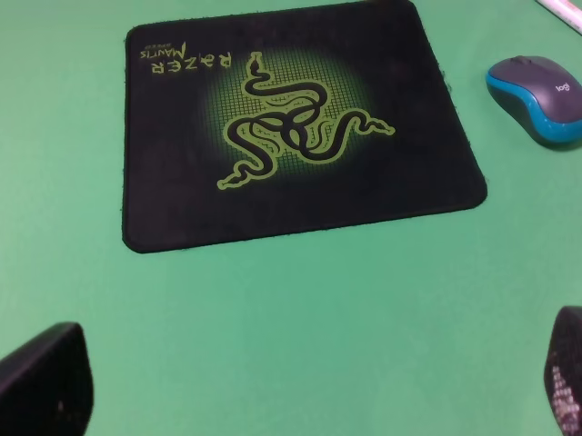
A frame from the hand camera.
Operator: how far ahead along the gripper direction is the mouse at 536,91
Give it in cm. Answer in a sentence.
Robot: Ignoring sideways offset, the mouse at 536,91 is ahead of the fingertips along the gripper's pointing direction by 33.5 centimetres.
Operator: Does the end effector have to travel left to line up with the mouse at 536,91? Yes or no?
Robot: no
